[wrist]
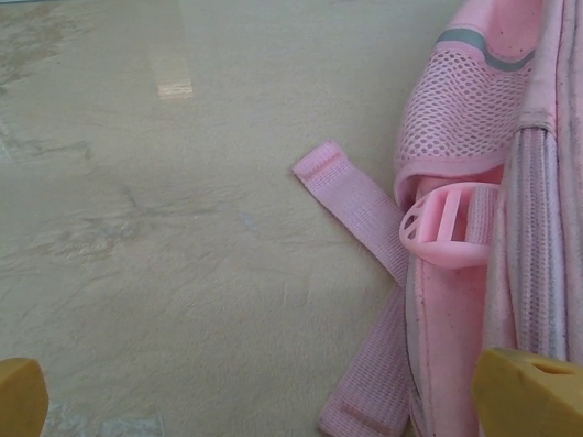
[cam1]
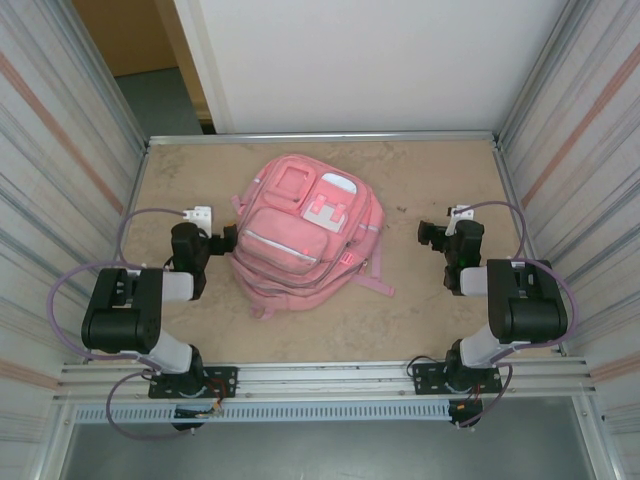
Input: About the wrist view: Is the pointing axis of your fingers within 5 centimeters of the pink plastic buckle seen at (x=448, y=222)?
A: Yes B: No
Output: B
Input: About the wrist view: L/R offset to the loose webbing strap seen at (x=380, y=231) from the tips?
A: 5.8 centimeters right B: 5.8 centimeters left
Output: A
